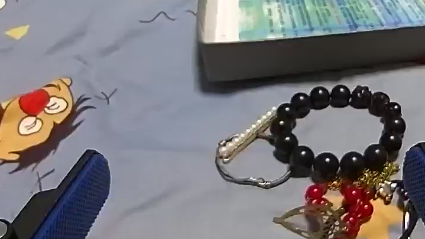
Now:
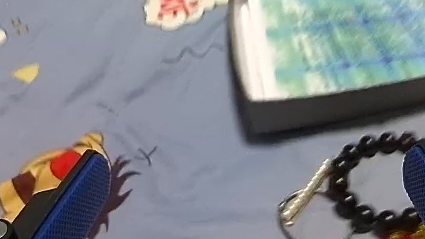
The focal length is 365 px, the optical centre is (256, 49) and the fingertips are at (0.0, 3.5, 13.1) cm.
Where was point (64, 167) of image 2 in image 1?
[31, 104]
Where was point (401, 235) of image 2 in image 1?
[341, 182]
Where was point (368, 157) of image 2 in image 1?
[319, 109]
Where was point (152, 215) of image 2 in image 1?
[97, 141]
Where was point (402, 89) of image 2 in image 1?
[360, 43]
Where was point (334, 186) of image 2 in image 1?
[276, 128]
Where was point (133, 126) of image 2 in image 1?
[101, 75]
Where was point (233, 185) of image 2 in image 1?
[178, 122]
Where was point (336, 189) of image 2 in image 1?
[277, 131]
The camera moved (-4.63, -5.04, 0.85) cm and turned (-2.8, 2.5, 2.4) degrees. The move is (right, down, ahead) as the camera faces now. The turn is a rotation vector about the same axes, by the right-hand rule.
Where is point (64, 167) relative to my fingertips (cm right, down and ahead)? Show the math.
In image 1: (31, 104)
Lens distortion: too large to triangulate
Estimated depth ≈ 23.4 cm
Right of the camera ≈ -14.3 cm
Down from the camera ≈ 8.8 cm
From the fingertips = (right, down, depth) - fingertips = (-14.3, 8.8, 23.4) - (0.0, 3.5, 13.1) = (-14.3, 5.3, 10.3) cm
If I closed now, would that point be between the fingertips? no
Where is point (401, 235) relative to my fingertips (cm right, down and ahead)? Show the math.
In image 1: (341, 182)
Lens distortion: too large to triangulate
Estimated depth ≈ 18.8 cm
Right of the camera ≈ 8.8 cm
Down from the camera ≈ 11.3 cm
From the fingertips = (right, down, depth) - fingertips = (8.8, 11.3, 18.8) - (0.0, 3.5, 13.1) = (8.8, 7.8, 5.7) cm
If I closed now, would that point be between the fingertips? no
